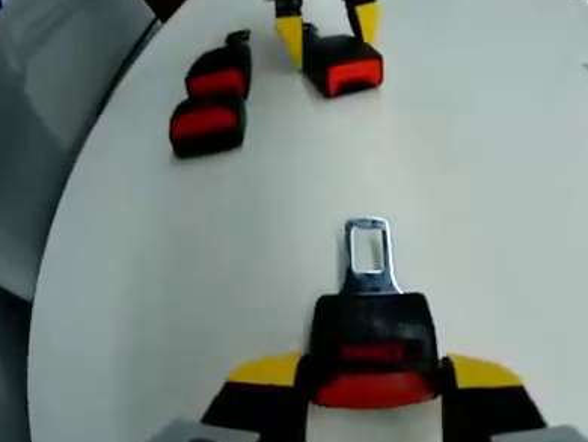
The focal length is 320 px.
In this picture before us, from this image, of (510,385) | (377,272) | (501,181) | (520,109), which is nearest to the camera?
(510,385)

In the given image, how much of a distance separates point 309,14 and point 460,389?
0.414 m

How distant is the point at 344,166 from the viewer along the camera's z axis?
19.0cm

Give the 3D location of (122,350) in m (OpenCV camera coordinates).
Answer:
(-0.095, 0.067, 0.144)

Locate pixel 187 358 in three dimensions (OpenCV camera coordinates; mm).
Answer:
(-54, 65, 139)

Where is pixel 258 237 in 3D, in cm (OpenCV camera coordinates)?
(-1.9, 0.9, 17.1)

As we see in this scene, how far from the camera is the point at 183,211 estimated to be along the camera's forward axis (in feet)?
0.614

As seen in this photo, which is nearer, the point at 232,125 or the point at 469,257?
the point at 469,257

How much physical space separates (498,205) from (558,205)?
1.94 inches

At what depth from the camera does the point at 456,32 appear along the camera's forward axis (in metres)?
0.297

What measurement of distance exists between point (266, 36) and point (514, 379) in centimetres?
36.3

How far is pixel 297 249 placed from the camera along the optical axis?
0.163 meters

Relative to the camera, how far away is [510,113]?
20.6 cm

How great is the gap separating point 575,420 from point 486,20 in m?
0.477

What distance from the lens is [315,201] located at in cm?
17.9

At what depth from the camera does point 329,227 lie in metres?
0.168

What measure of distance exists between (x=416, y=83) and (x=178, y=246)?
21.9 cm

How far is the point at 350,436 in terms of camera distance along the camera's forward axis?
111mm

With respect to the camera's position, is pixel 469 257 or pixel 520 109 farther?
pixel 520 109

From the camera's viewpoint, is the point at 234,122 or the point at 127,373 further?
the point at 234,122

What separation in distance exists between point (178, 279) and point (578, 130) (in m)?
0.331

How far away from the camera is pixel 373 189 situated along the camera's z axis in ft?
0.585

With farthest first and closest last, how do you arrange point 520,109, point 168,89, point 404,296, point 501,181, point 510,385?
point 168,89 → point 520,109 → point 501,181 → point 404,296 → point 510,385
